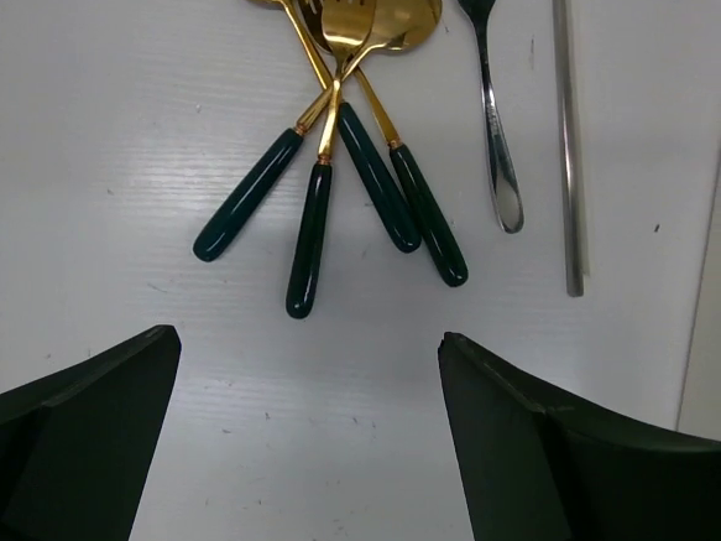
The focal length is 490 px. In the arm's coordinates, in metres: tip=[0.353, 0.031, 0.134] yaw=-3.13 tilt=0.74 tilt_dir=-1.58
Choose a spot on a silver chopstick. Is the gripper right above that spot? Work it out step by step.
Silver chopstick: pixel (568, 145)
Where the gripper would land: (311, 286)
Gap right in the picture ≈ 0.135 m
Gap up in the picture ≈ 0.075 m
Picture right, in the arm's axes = (cos(yaw), sin(yaw)) = (cos(-3.13), sin(-3.13)) = (-1.000, -0.012)
Picture up, in the arm's axes = (-sin(yaw), cos(yaw)) = (0.012, -1.000)
Move = gap right × picture right + gap up × picture up = 0.135 × (-1.000, -0.012) + 0.075 × (0.012, -1.000) = (-0.134, -0.077) m
Goal = tip + move = (0.353, 0.031) + (-0.134, -0.077) = (0.219, -0.046) m
Length of the move = √((-0.134)² + (-0.077)²) = 0.155 m
Lined up (within 0.02 m)? 0.155 ≥ 0.02, so no
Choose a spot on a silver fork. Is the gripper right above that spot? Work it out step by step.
Silver fork: pixel (492, 120)
Where the gripper would land: (311, 286)
Gap right in the picture ≈ 0.094 m
Gap up in the picture ≈ 0.087 m
Picture right, in the arm's axes = (cos(yaw), sin(yaw)) = (cos(-3.13), sin(-3.13)) = (-1.000, -0.012)
Picture up, in the arm's axes = (-sin(yaw), cos(yaw)) = (0.012, -1.000)
Move = gap right × picture right + gap up × picture up = 0.094 × (-1.000, -0.012) + 0.087 × (0.012, -1.000) = (-0.093, -0.088) m
Goal = tip + move = (0.353, 0.031) + (-0.093, -0.088) = (0.260, -0.057) m
Length of the move = √((-0.093)² + (-0.088)²) = 0.128 m
Lined up (within 0.02 m)? 0.128 ≥ 0.02, so no
